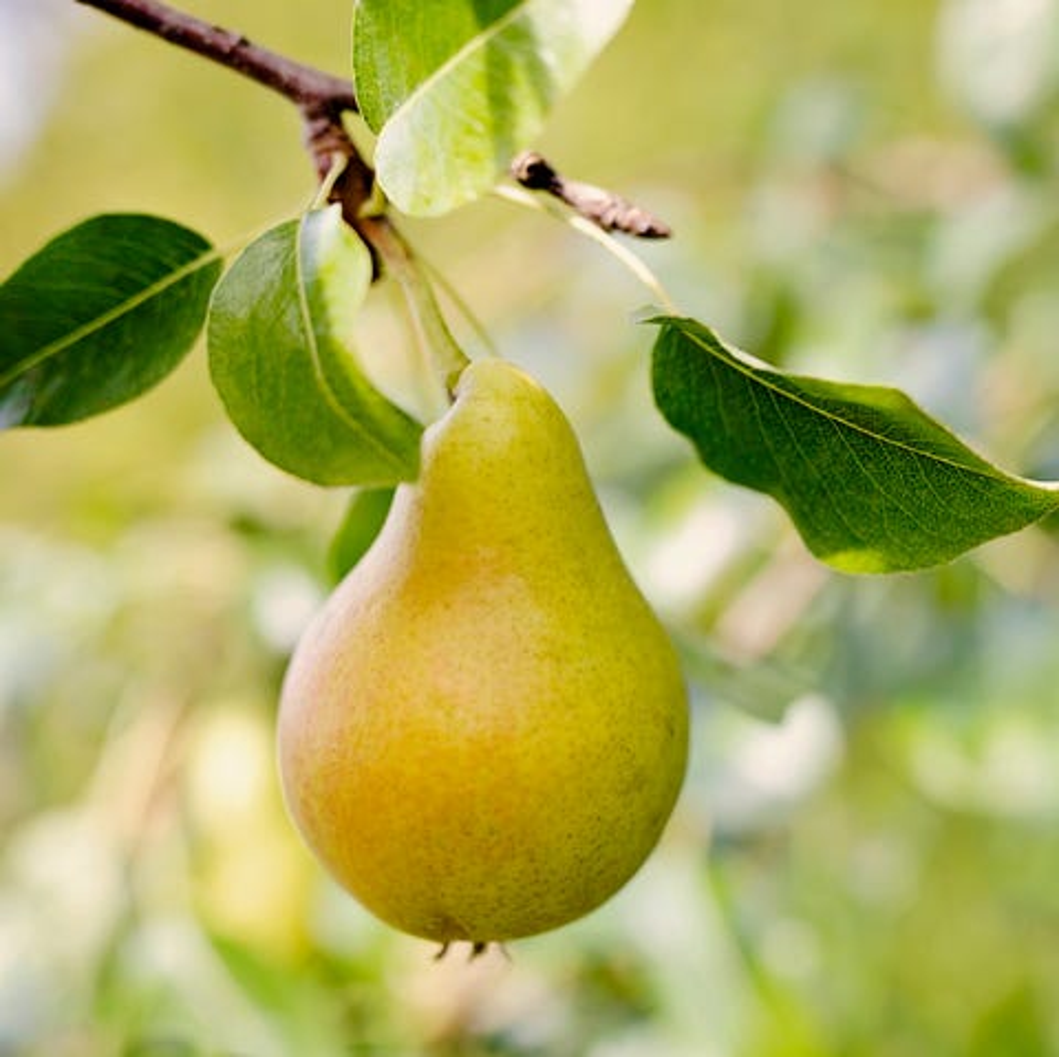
- Camera-to-yellow green pear at (486, 691) range? No need to be exact.
- 45 cm
- Work out how far the green leaf at (305, 358) is from the camera's viewpoint. No need to be exact.
- 44 cm
- Estimate depth: the spot at (457, 833). No need to be exact.
- 45 cm
- Work out how far the green leaf at (305, 358) is from the yellow green pear at (486, 691). No need to be exact.
- 6 cm
- the depth at the spot at (460, 819)? No need to be exact.
- 45 cm
- Let me know the depth of the spot at (431, 177). No need to be exact.
- 44 cm
